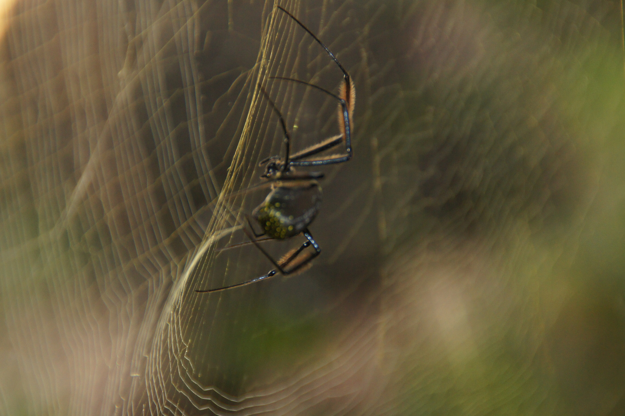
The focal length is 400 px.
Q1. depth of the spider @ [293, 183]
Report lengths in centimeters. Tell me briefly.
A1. About 12.5 cm from the camera.

